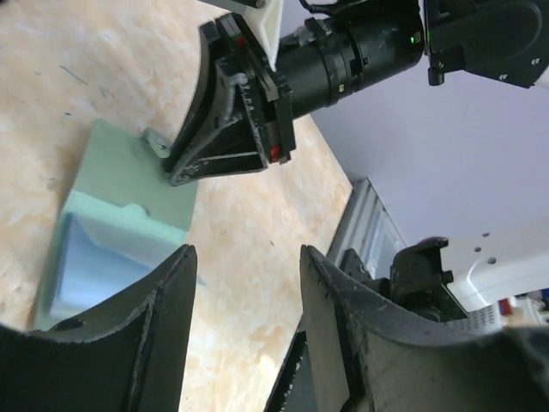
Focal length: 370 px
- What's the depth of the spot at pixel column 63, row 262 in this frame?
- 227mm
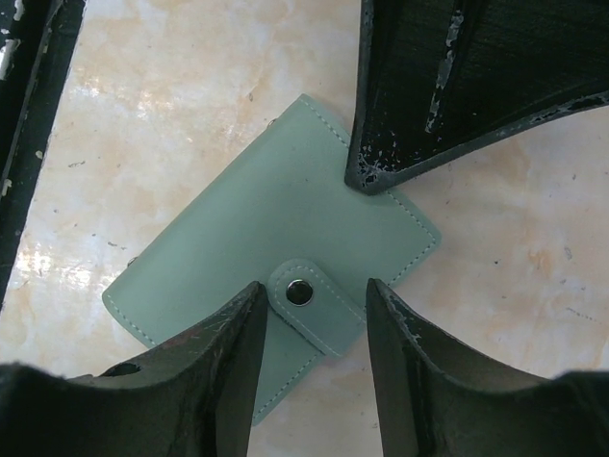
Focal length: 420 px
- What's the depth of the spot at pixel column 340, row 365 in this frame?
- 177mm
